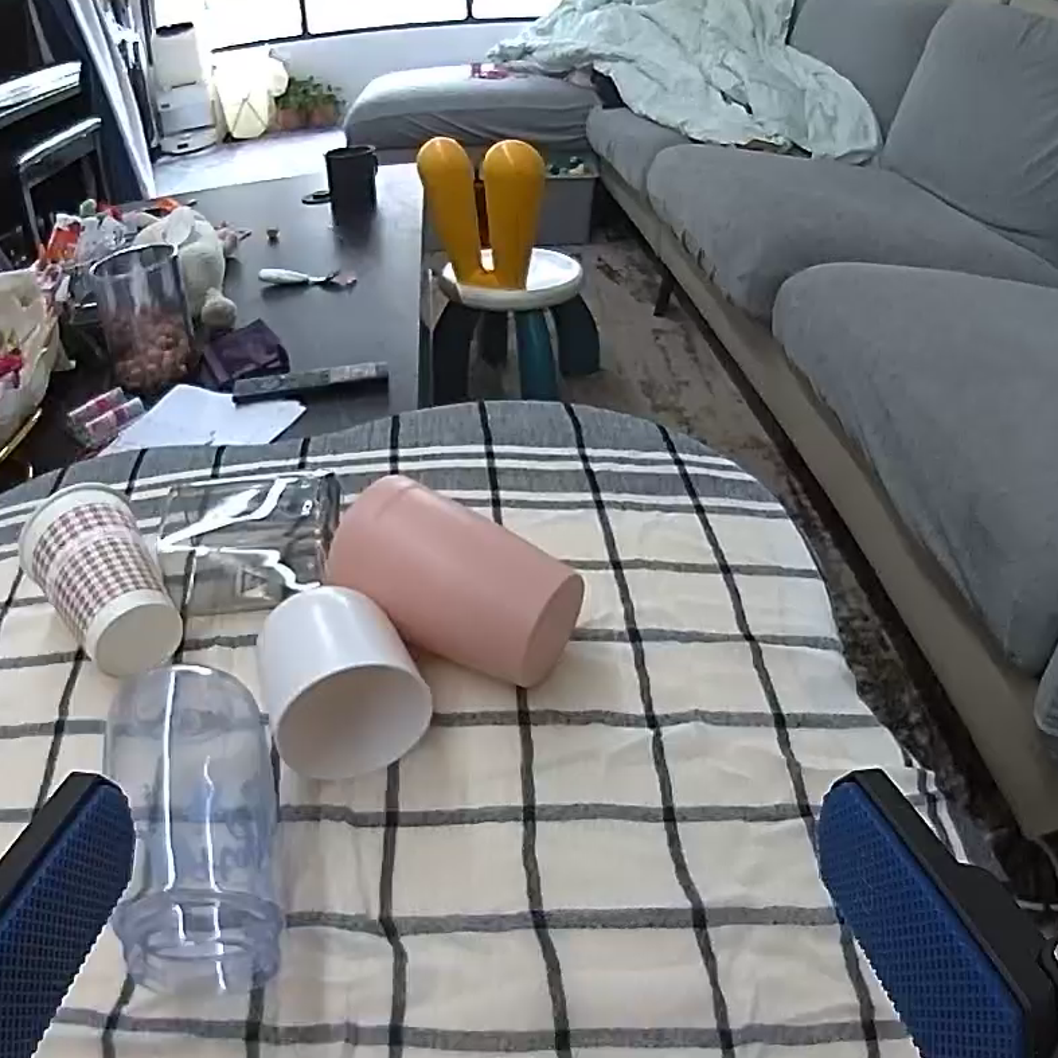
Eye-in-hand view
Point to a white cup, then give the depth in centimeters. Don't guess: give "skip" if it isn't shown. Answer: (342, 679), 32.3 centimetres
Find a pink cup. Give the pixel, then the depth in centimeters. Don't guess: give "skip" if it isn't shown. Answer: (455, 592), 36.7 centimetres
